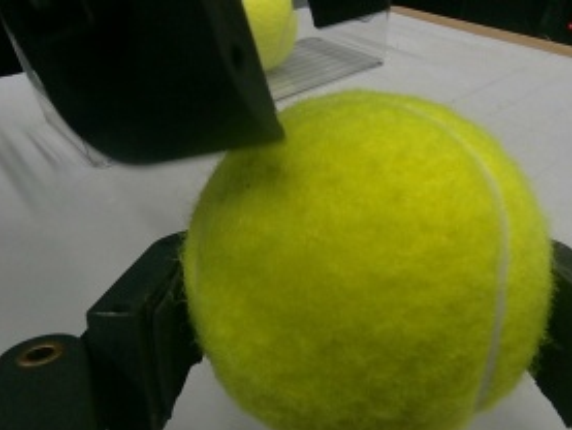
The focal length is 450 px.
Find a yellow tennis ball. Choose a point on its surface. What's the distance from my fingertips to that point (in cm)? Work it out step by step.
Where the fingertips would meet: at (352, 274), depth ≈ 11.2 cm
Yellow tennis ball: at (366, 269), depth ≈ 4.9 cm
Forward = object depth - fingertip depth = 4.9 - 11.2 = -6.3 cm
Right of the fingertips ≈ -0.3 cm
Down from the fingertips ≈ -0.4 cm
Total distance = √(forward² + right² + down²) = √((-6.3)² + (-0.3)² + (-0.4)²) = 6.3 cm
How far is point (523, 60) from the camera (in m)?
0.376
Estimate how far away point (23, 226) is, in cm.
21.1
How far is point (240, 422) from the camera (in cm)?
13.9
